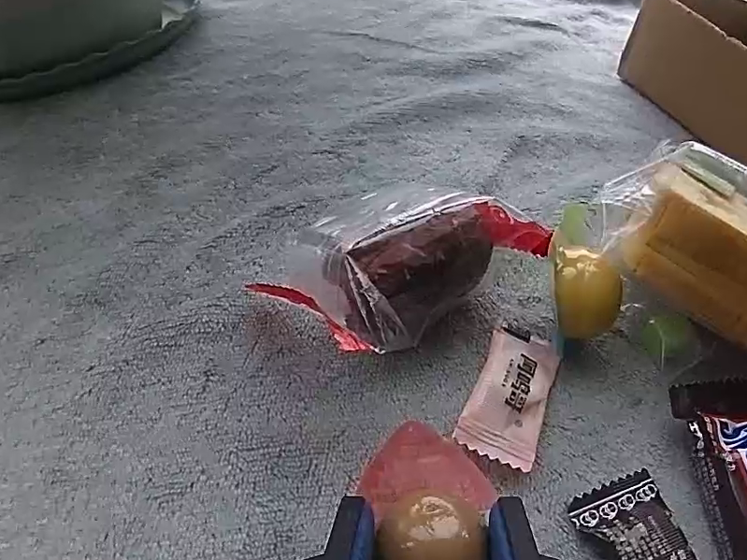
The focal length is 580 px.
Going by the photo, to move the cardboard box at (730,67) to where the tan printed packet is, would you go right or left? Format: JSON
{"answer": "left"}
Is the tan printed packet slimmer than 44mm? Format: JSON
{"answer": true}
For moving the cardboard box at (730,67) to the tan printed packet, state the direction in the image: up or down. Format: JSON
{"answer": "down"}
